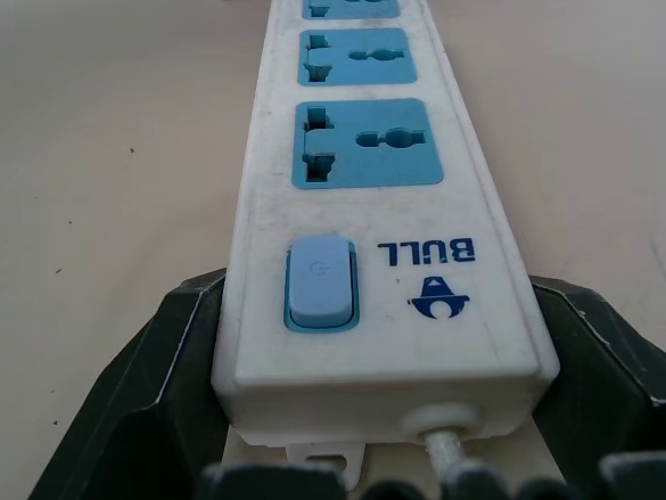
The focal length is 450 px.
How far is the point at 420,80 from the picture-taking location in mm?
120

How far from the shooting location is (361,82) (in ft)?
0.389

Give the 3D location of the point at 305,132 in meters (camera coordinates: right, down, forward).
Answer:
(-0.006, -0.028, 0.106)

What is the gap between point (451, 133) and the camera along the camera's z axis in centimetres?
10.5

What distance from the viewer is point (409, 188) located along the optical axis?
3.65 inches

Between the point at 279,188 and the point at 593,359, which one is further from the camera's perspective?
the point at 279,188

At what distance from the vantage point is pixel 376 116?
10.8 centimetres

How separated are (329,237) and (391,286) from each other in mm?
14

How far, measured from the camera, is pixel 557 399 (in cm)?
7.3

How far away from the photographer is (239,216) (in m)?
0.091

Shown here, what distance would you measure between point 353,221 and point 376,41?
72 mm

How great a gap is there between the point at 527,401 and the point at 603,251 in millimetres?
72

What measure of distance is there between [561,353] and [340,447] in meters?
0.043

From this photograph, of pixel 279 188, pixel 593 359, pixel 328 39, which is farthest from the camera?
pixel 328 39

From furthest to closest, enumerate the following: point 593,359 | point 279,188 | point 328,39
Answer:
point 328,39 → point 279,188 → point 593,359

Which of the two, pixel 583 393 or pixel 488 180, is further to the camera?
pixel 488 180

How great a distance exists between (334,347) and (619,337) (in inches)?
1.66

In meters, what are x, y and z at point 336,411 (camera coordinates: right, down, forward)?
(0.001, 0.027, 0.074)

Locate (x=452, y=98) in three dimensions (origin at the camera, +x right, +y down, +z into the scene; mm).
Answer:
(31, -39, 115)

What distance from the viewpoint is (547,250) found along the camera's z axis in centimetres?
12.6

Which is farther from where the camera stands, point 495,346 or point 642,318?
point 642,318

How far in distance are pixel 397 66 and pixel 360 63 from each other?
0.011 meters

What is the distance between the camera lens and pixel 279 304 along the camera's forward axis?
7.6 cm
